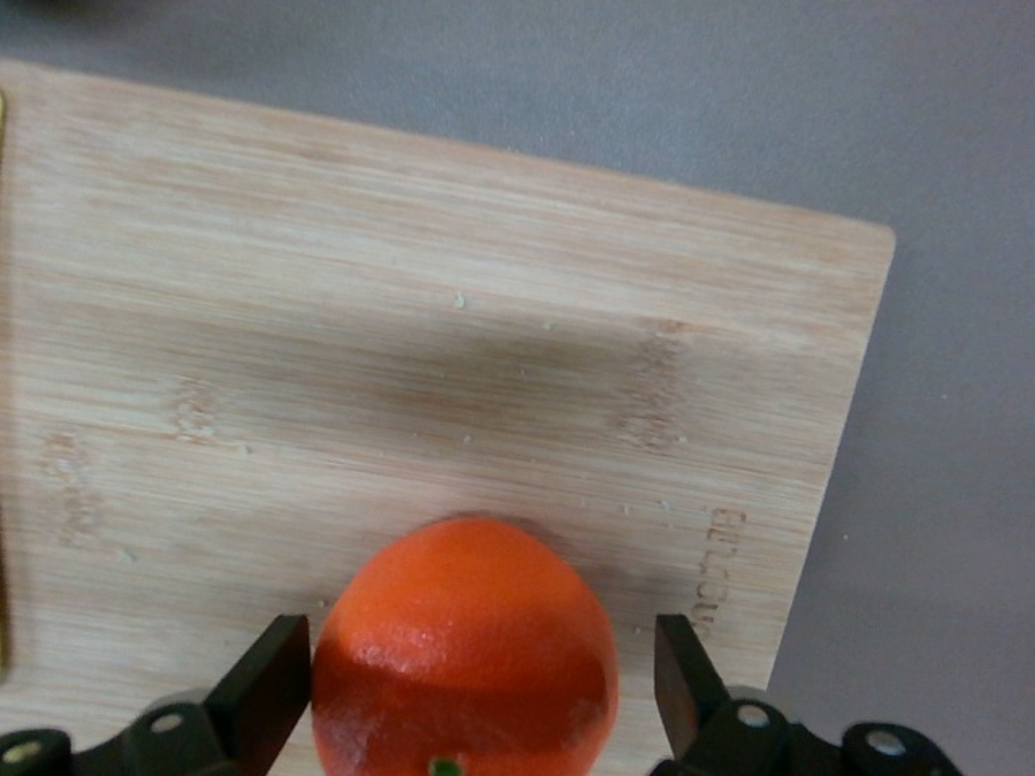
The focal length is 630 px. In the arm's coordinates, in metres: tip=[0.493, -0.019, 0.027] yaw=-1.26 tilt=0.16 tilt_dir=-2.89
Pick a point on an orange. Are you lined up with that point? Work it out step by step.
Orange: pixel (464, 649)
Going straight down, the gripper lands at: (483, 631)
Error right in the picture ≈ -0.001 m
Error up in the picture ≈ 0.015 m (as if seen from straight overhead; perspective puts the point's pixel below the landing spot)
Picture right, in the arm's axes = (cos(yaw), sin(yaw)) = (cos(-1.26), sin(-1.26)) = (0.306, -0.952)
Picture up, in the arm's axes = (-sin(yaw), cos(yaw)) = (0.952, 0.306)
Move = error right × picture right + error up × picture up = -0.001 × (0.306, -0.952) + 0.015 × (0.952, 0.306) = (0.014, 0.006) m
New position = tip + move = (0.493, -0.019) + (0.014, 0.006) = (0.507, -0.013) m
Length of the move = √(0.014² + 0.006²) = 0.015 m
Lined up (within 0.02 m)? 0.015 < 0.02, so yes
